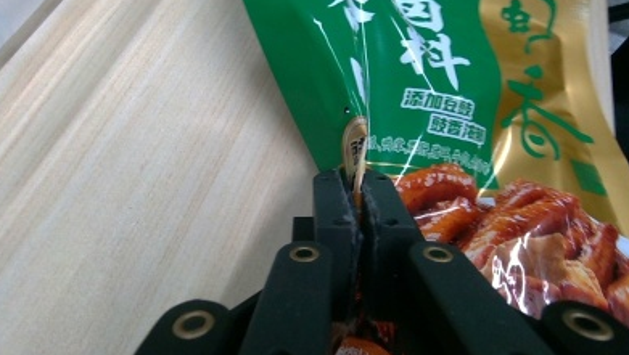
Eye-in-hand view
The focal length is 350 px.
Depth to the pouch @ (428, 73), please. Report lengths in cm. 11 centimeters or so.
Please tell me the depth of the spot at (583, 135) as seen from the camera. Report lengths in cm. The spot at (583, 135) sits about 13 centimeters away.
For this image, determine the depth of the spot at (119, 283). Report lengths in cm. The depth is 10 centimeters.
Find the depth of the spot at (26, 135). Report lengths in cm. Close to 11 centimeters.
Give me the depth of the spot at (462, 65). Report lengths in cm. Roughly 11 centimeters.
